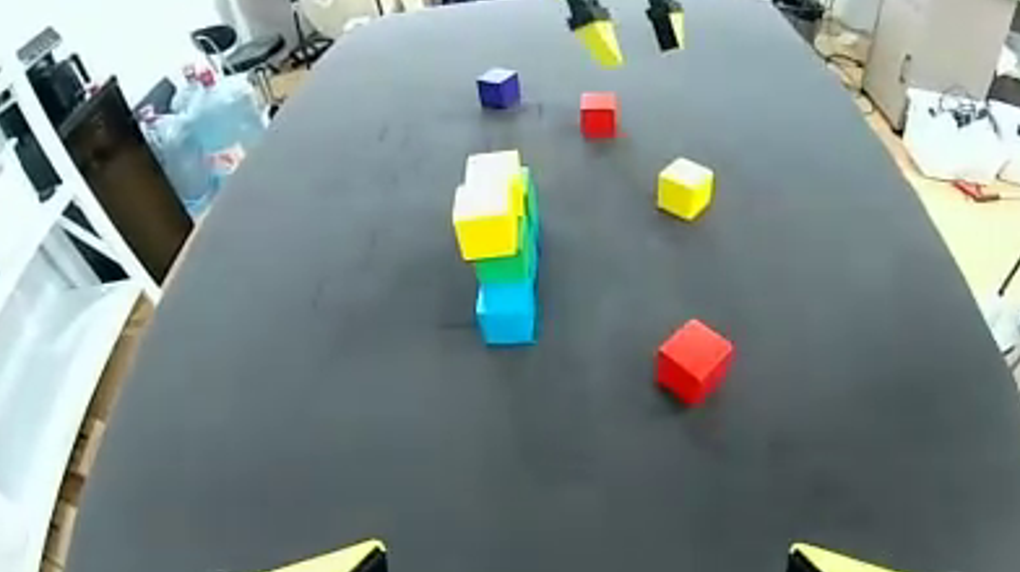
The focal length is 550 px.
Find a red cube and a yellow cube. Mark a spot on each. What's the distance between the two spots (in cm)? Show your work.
Red cube: pixel (696, 354), depth ≈ 29.3 cm
Yellow cube: pixel (487, 224), depth ≈ 28.1 cm
Gap in the image plane ≈ 13.1 cm
Depth gap = 29.3 − 28.1 = 1.2 cm
Straight-line distance = √(gap in the image plane² + depth gap²) = √(13.1² + 1.2²) = 13.2 cm
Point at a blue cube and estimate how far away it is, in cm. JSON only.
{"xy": [498, 87], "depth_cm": 49.0}
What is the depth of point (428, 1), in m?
2.072
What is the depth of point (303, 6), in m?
1.652
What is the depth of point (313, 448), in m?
0.299
